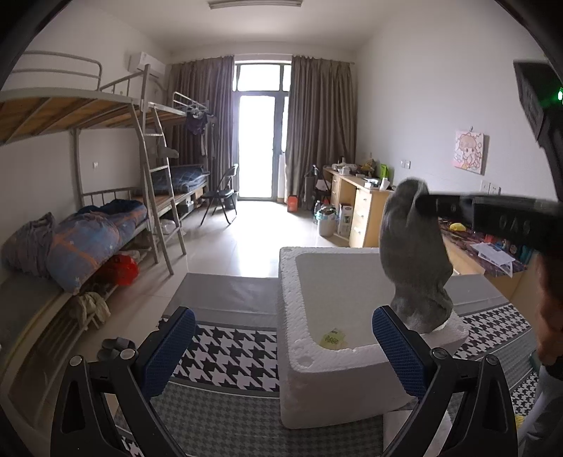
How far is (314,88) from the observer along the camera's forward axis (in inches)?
115.14

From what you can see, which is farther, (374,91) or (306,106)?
(306,106)

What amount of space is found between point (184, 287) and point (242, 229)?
2.301 metres

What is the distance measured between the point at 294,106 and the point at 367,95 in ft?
4.000

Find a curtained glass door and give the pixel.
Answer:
[256, 148]

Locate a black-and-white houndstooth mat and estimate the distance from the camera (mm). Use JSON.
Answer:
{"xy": [232, 347], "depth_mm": 313}

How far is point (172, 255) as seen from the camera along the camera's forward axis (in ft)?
6.543

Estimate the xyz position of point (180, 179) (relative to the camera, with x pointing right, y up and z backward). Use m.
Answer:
(-1.502, 0.963, -2.817)

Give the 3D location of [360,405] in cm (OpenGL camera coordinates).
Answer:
(7.8, -16.2, -16.5)

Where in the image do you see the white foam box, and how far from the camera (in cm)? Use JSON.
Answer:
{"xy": [306, 366], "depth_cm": 12.7}

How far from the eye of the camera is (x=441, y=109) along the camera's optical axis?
1.219m

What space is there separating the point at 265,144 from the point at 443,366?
12.771 ft

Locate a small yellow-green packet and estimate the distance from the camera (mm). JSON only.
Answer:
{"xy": [333, 339], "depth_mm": 267}

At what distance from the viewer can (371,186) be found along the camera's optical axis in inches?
68.27

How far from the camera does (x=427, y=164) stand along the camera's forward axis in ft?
5.163

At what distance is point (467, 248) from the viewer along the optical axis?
2.337ft

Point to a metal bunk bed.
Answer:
(105, 196)

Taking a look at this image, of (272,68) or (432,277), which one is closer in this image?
(432,277)

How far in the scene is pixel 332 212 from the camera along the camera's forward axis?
2562mm

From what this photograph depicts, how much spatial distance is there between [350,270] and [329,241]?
2.266 metres

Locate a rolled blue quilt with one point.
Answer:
(94, 235)

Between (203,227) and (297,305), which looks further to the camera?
(203,227)

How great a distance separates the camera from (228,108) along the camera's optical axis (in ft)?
9.838
